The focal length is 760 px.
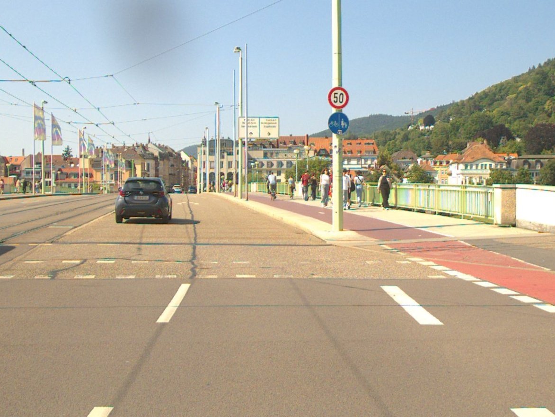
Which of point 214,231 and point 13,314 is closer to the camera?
point 13,314

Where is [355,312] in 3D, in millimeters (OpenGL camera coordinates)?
(884, -1128, -8689)

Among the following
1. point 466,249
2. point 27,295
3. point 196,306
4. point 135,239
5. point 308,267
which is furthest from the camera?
point 135,239

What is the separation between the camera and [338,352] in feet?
22.6

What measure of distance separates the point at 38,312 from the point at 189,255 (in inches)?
240

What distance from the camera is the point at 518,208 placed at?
68.9 feet

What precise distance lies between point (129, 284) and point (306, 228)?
11.8 meters

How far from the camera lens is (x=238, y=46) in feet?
184

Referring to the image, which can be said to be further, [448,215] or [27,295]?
[448,215]

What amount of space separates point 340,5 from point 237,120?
35694 mm

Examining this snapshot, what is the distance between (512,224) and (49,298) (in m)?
14.8

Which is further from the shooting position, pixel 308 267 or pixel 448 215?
pixel 448 215

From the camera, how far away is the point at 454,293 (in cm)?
1040

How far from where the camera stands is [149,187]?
24627 millimetres

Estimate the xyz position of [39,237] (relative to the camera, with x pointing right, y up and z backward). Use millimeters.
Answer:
(-5662, -644, -18284)

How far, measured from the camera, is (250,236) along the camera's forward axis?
761 inches

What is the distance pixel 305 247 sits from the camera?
16.7m

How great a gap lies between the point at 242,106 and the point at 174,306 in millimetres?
48530

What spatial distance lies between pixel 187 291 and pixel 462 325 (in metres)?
3.83

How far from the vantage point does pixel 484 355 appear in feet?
22.2

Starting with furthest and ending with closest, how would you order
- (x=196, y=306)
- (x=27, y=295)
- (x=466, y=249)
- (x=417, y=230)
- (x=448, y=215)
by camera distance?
(x=448, y=215)
(x=417, y=230)
(x=466, y=249)
(x=27, y=295)
(x=196, y=306)

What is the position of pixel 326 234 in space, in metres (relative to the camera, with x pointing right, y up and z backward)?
(1.27, -0.63, -19.78)

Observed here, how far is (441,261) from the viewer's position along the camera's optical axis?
1415 cm
